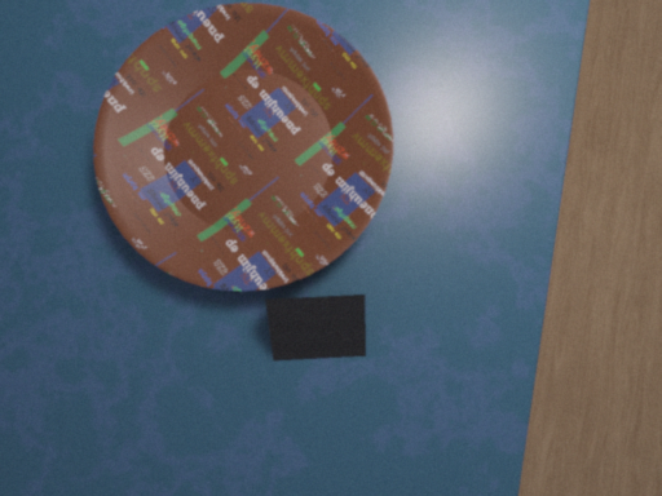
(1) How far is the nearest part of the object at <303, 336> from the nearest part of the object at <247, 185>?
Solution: 0.8 cm
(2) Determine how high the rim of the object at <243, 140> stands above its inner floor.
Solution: 1.9 cm
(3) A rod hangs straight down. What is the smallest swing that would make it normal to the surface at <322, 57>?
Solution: 22°
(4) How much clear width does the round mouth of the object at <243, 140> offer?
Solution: 22.9 cm
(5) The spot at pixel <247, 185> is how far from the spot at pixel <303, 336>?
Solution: 13.0 cm
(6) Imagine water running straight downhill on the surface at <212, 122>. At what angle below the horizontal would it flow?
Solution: 0°
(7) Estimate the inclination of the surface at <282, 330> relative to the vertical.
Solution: 55°
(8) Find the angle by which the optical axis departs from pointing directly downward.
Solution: 7°
